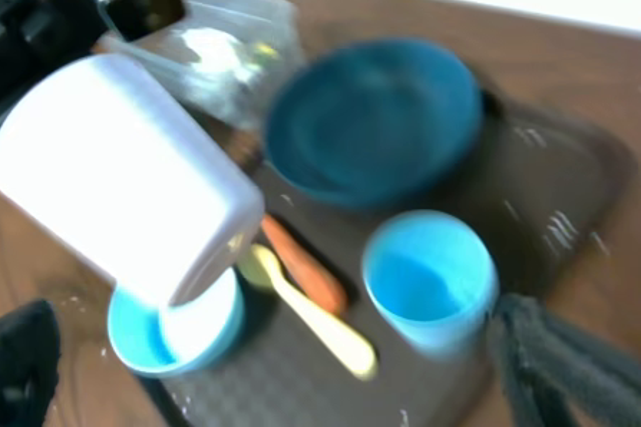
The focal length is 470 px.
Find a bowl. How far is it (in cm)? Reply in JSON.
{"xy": [374, 116], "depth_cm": 48.2}
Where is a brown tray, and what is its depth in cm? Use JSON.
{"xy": [534, 188], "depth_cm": 38.0}
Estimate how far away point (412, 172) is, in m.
0.425
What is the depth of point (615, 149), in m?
0.371
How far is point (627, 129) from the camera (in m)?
0.382
